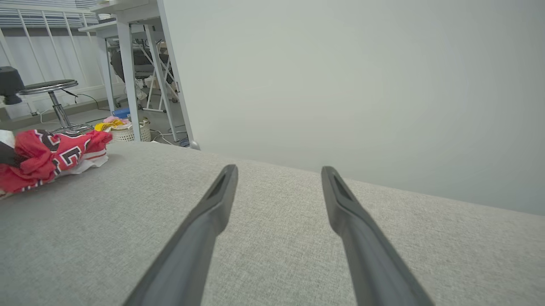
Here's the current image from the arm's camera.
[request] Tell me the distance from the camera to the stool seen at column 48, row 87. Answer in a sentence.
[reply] The stool seen at column 48, row 87 lies at roughly 1.218 meters from the camera.
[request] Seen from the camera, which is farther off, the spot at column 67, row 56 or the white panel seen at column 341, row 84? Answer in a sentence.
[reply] Between the spot at column 67, row 56 and the white panel seen at column 341, row 84, the more distant from the lens is the spot at column 67, row 56.
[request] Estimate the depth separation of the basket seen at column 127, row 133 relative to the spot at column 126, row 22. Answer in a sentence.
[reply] The depth of the basket seen at column 127, row 133 exceeds that of the spot at column 126, row 22 by 0.406 meters.
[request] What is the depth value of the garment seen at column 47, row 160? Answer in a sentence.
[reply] From the viewpoint of this photo, the garment seen at column 47, row 160 is 0.290 meters away.
